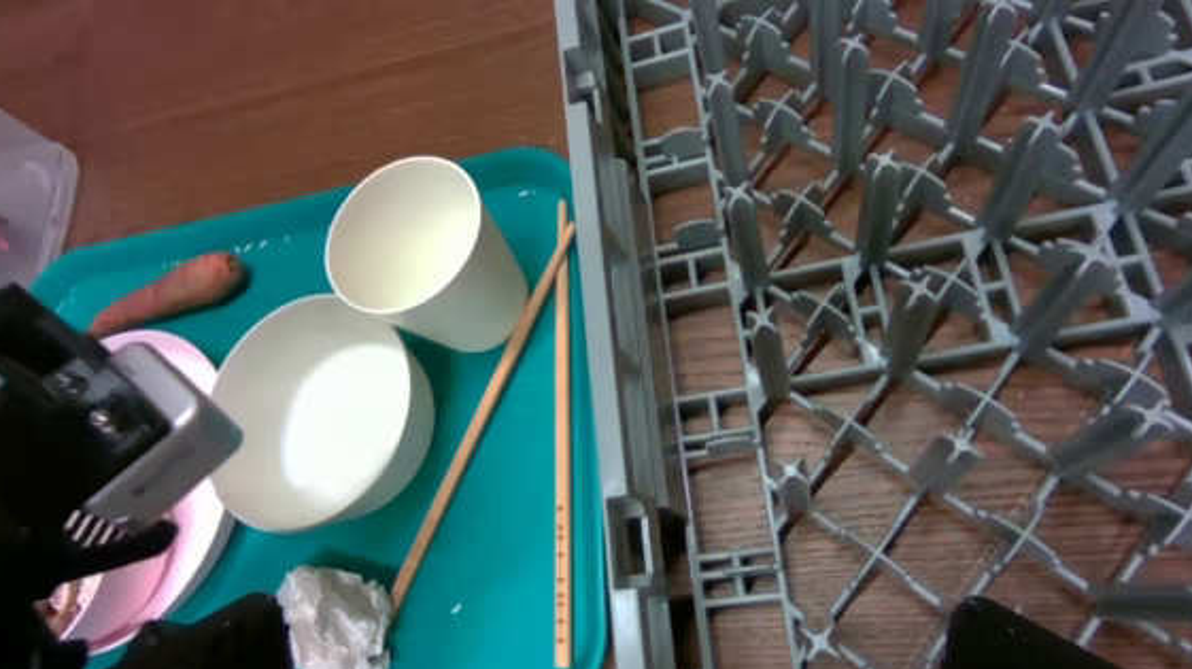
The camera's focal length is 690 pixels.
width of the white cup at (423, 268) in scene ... 0.094 m
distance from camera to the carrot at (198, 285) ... 0.414 m
